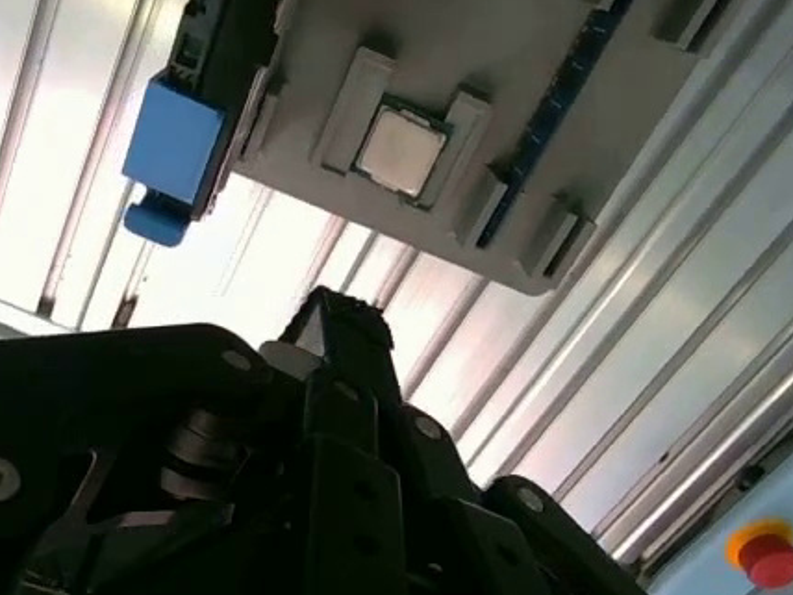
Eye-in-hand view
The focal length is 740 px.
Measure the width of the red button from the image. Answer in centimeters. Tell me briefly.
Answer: 3.2 centimeters or so.
